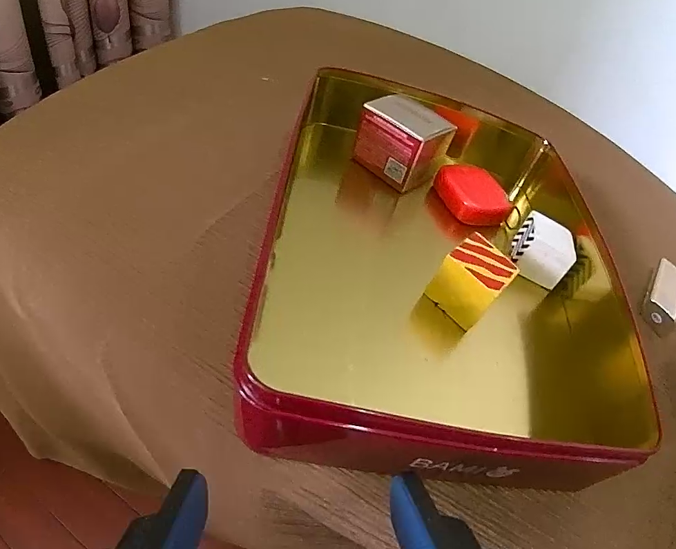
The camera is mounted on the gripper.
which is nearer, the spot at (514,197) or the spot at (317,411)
The spot at (317,411)

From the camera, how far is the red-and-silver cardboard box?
24.1 cm

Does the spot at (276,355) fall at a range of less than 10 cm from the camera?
No

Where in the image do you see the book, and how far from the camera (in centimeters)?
No book visible

